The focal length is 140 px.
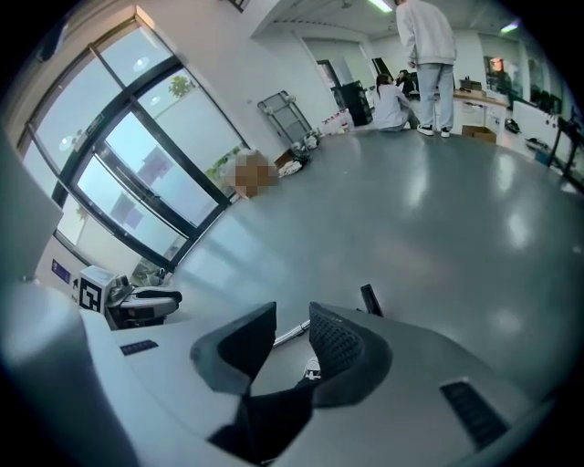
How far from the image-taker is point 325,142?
6.720ft

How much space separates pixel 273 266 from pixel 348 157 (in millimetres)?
1425

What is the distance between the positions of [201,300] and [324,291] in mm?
1215

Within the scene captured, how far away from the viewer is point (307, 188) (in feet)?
4.54

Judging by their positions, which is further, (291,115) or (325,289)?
(291,115)

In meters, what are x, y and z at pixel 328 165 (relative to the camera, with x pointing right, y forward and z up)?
(0.435, 1.473, 0.806)

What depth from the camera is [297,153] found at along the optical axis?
2.10 metres

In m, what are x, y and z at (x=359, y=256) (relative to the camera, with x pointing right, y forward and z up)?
(0.369, 0.693, -0.121)

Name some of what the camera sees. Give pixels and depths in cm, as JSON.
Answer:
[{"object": "nozzle", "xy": [370, 300], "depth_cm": 49.5}, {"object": "wand", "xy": [289, 335], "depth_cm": 58.8}]

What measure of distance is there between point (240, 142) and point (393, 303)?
2.79m

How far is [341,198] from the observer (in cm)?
103.6

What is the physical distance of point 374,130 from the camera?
5.051 feet

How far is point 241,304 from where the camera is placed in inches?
35.19

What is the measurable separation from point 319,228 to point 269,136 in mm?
1996

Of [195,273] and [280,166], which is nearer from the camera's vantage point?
[195,273]

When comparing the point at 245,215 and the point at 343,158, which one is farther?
the point at 245,215

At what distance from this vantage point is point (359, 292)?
1.925 ft

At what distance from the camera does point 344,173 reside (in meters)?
1.22
